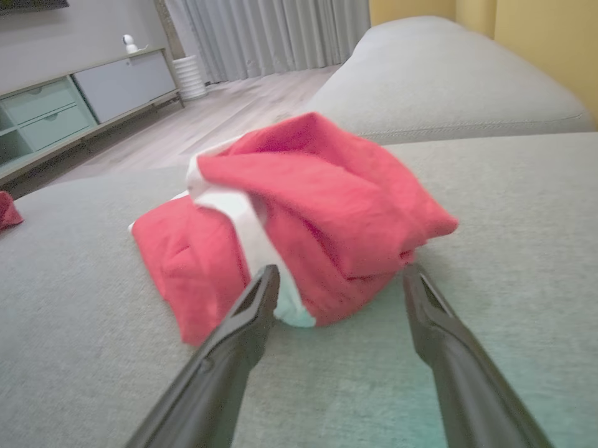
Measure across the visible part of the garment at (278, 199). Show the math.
Actual size: about 11.4 cm
Opposite edges: (245, 134), (340, 319)
Size in pixels = sqrt((340 - 245)^2 + (319 - 134)^2) = 208 px
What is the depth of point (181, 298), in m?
0.154
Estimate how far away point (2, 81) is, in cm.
167.3
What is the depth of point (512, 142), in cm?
32.0
